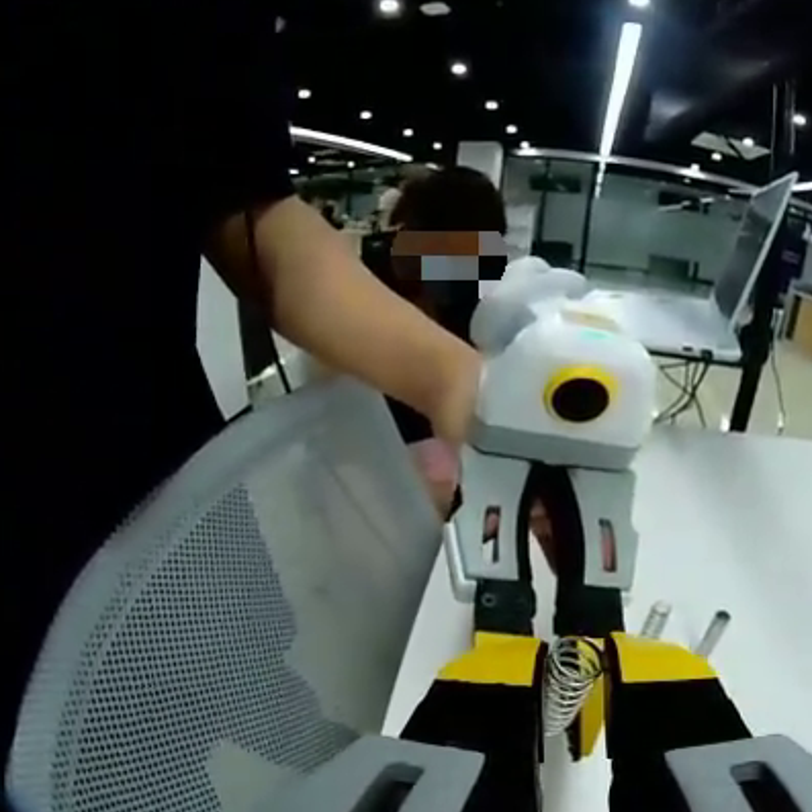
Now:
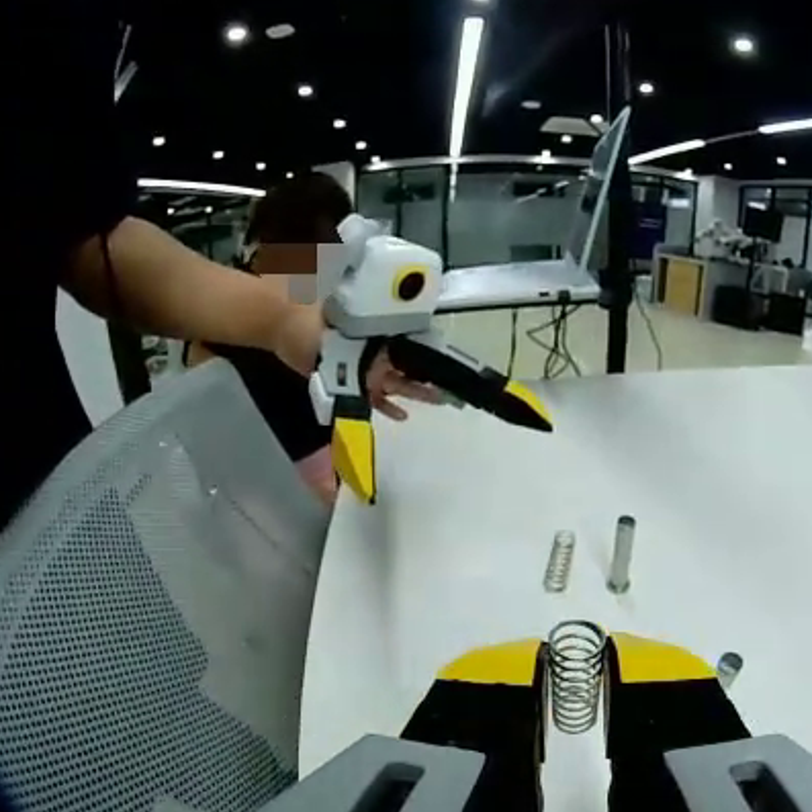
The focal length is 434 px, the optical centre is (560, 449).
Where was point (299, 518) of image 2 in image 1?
[416, 529]
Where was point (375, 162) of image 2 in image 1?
[524, 148]
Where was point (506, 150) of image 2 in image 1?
[655, 157]
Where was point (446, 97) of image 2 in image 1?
[601, 95]
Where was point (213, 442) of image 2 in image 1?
[348, 452]
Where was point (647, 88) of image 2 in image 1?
[800, 121]
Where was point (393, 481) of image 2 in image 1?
hidden
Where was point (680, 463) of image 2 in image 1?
[778, 546]
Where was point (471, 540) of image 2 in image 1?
hidden
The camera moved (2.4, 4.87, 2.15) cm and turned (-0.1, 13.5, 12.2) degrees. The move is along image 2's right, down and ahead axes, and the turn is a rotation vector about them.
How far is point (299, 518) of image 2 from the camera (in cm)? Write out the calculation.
In image 1: (416, 529)
Lens distortion: too large to triangulate
Depth ≈ 31.2 cm
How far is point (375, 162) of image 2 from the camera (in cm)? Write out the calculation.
In image 1: (524, 148)
Lens distortion: too large to triangulate
Depth ≈ 445.7 cm
